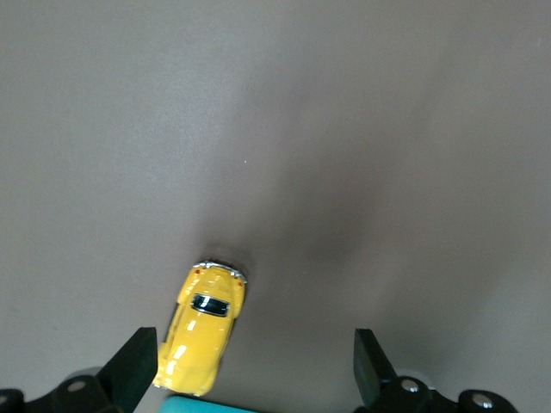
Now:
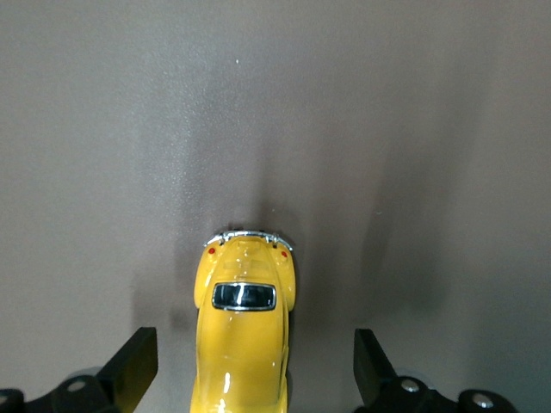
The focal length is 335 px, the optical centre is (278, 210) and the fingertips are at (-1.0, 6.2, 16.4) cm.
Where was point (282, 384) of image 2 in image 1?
[220, 361]
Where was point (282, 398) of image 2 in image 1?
[214, 370]
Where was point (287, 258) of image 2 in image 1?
[241, 287]
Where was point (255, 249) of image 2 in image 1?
[223, 277]
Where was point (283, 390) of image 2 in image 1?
[216, 365]
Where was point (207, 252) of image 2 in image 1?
[193, 272]
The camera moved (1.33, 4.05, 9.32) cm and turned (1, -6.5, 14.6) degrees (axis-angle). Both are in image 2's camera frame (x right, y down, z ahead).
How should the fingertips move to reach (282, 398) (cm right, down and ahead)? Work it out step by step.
Same point in image 1: (214, 370)
Lens distortion: small
Without the rotation = (214, 370) rotated by (-1, 6.5, -14.6) degrees = (295, 382)
Parallax in y = 382 - 398 = -16 px
Pixels from centre = 382 - 210 = 172 px
Depth = (focal length × move down - pixels from centre × move ahead) / parallax = (335 × 4.05 - 172 × 9.32) / (-16) = (1356.75 - 1603.04) / (-16) = -246.29 / (-16) = 15.4 cm
Right of the camera = (x - centre x) × depth / focal length = (282 - 278) × 15.4 / 335 = 0.2 cm
Down from the camera = (y - centre y) × depth / focal length = (398 - 210) × 15.4 / 335 = 8.6 cm
From the fingertips = (right, down, depth) - fingertips = (0.2, 8.6, 15.4) - (-1.0, 6.2, 16.4) = (1.2, 2.4, -1.0) cm
Would the fingertips close on that exact spot? no
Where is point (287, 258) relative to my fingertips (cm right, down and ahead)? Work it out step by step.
Same point in image 1: (241, 287)
Lens distortion: small
Without the rotation = (241, 287) rotated by (-1, 6.5, -14.6) degrees = (300, 295)
Parallax in y = 295 - 258 = 37 px
Pixels from centre = 295 - 210 = 85 px
Depth = (focal length × move down - pixels from centre × move ahead) / parallax = (335 × 4.05 - 85 × 9.32) / 37 = (1356.75 - 792.2) / 37 = 564.55 / 37 = 15.3 cm
Right of the camera = (x - centre x) × depth / focal length = (287 - 278) × 15.3 / 335 = 0.4 cm
Down from the camera = (y - centre y) × depth / focal length = (258 - 210) × 15.3 / 335 = 2.2 cm
From the fingertips = (right, down, depth) - fingertips = (0.4, 2.2, 15.3) - (-1.0, 6.2, 16.4) = (1.4, -4.0, -1.1) cm
Would the fingertips close on that exact spot? no
